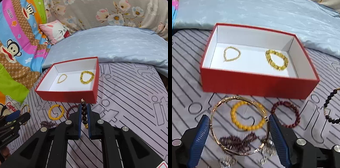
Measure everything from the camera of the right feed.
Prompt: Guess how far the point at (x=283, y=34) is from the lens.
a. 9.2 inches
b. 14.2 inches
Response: b

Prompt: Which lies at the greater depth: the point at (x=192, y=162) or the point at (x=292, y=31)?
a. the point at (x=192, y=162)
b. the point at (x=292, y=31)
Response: b

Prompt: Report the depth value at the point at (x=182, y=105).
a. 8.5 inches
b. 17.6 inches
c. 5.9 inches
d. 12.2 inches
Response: a

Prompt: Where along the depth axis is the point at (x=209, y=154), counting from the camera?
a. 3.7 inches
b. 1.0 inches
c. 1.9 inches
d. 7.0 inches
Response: d

